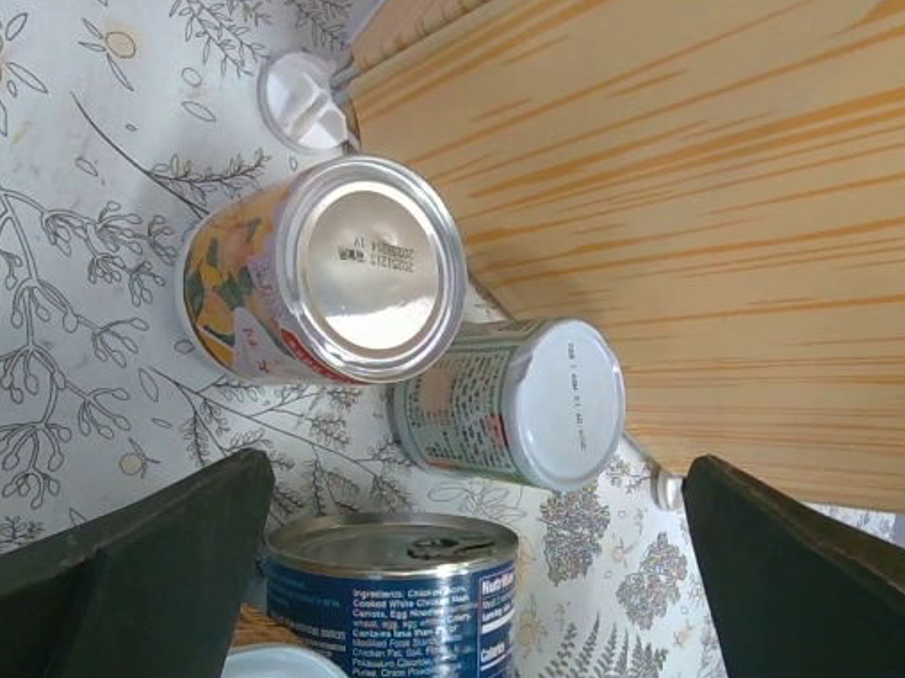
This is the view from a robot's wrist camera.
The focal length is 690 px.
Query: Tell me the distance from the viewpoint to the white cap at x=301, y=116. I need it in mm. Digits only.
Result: 247
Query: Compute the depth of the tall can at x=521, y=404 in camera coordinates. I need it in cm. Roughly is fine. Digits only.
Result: 24
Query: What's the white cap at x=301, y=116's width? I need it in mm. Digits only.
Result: 25
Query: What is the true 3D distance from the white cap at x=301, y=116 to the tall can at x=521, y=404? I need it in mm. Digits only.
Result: 130
